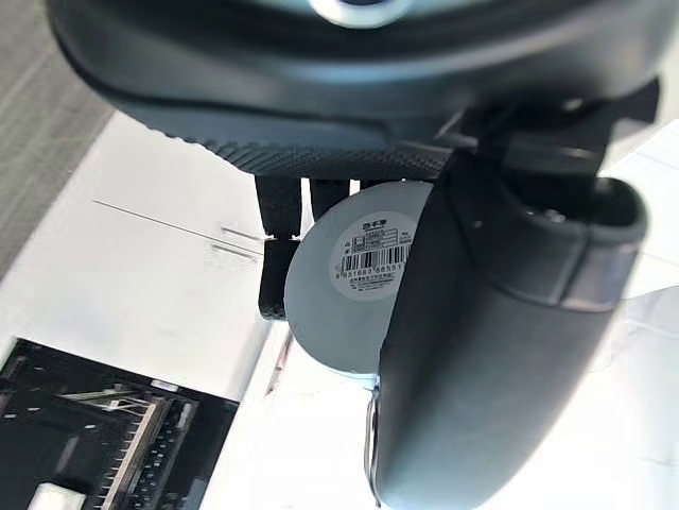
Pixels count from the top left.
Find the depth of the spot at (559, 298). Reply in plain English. In camera coordinates, the spot at (559, 298) has a depth of 40 mm.
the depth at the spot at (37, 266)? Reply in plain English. The camera sees the spot at (37, 266) at a depth of 855 mm.
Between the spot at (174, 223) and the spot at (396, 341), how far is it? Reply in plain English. Between the spot at (396, 341) and the spot at (174, 223), the distance is 1052 mm.
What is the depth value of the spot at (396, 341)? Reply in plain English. Seen from the camera, the spot at (396, 341) lies at a depth of 64 mm.
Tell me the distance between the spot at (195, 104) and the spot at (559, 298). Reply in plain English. distance from the spot at (195, 104) to the spot at (559, 298) is roughly 56 mm
